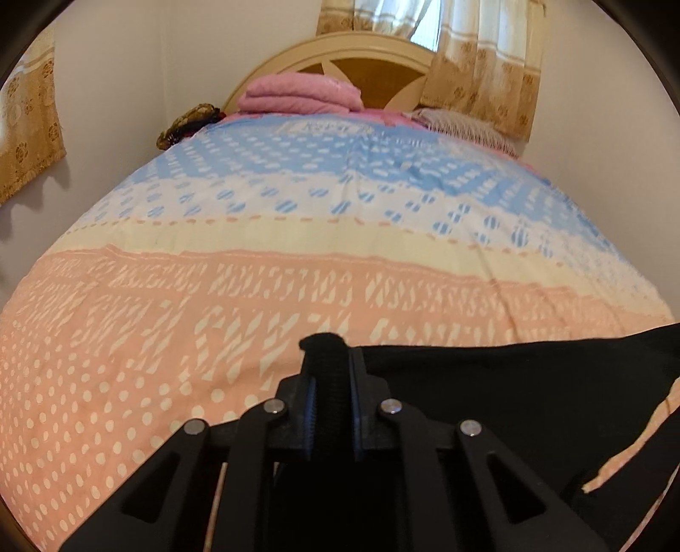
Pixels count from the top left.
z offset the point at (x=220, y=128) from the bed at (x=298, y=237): 0.473 m
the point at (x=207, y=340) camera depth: 0.181 m
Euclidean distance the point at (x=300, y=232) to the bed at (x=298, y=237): 0.011 m
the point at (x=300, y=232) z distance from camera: 0.286 m
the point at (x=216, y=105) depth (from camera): 1.327 m
